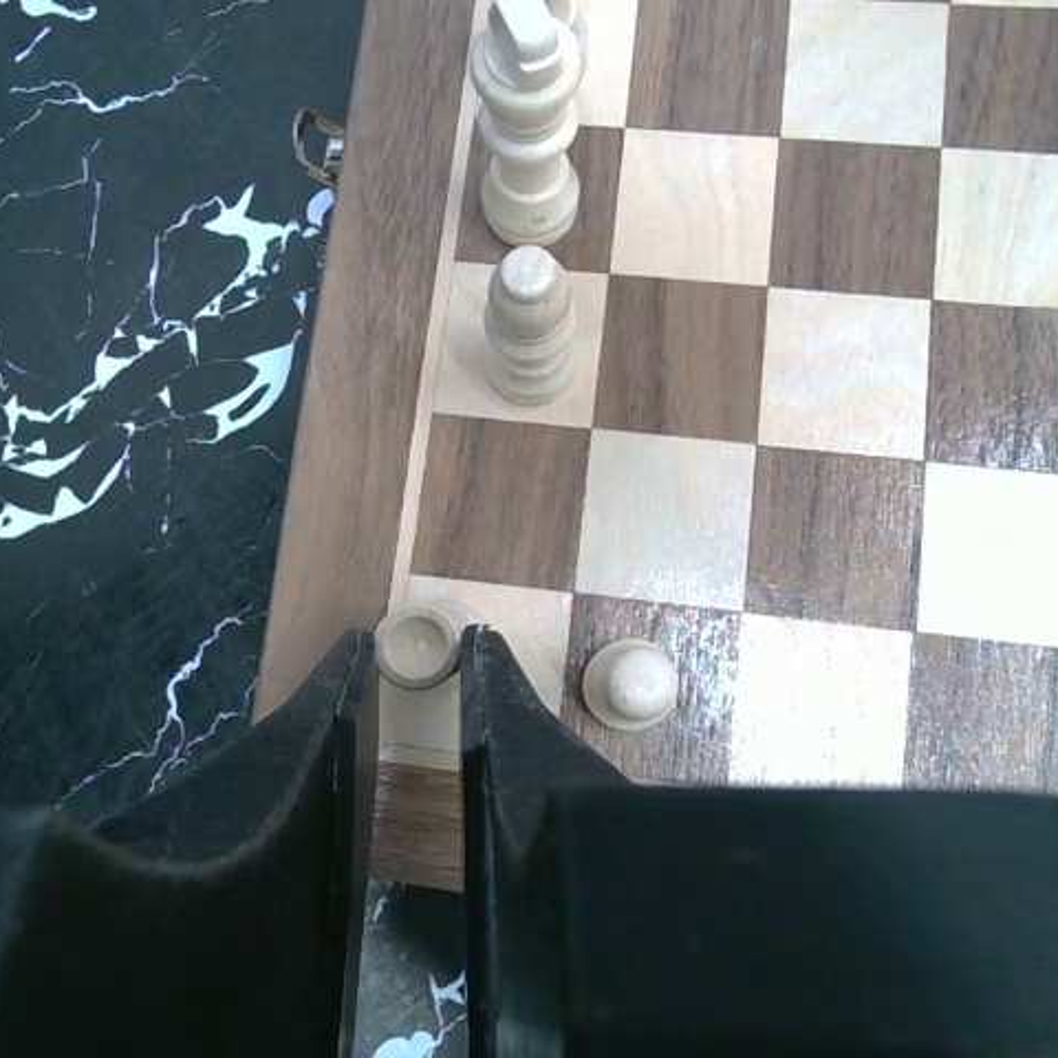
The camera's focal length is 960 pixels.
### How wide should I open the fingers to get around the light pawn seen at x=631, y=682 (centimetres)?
The width across the light pawn seen at x=631, y=682 works out to 1.6 cm.

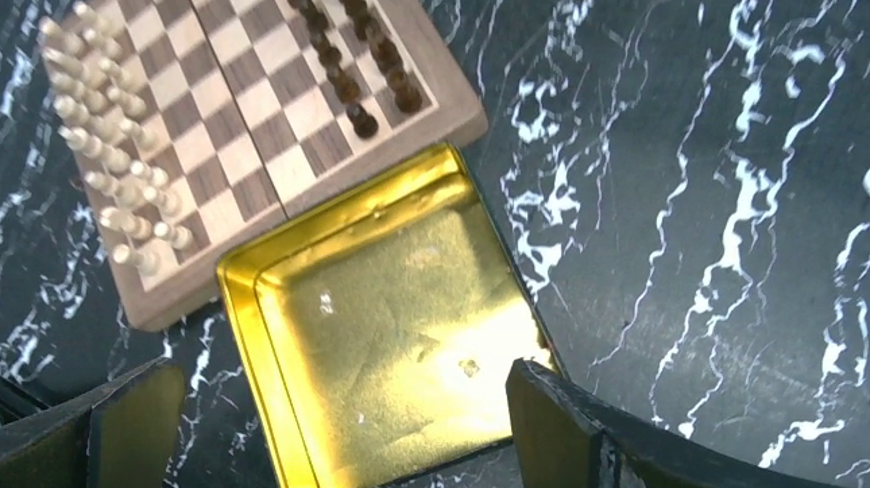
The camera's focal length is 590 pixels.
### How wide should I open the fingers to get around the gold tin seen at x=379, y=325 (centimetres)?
The width across the gold tin seen at x=379, y=325 works out to 17.5 cm.

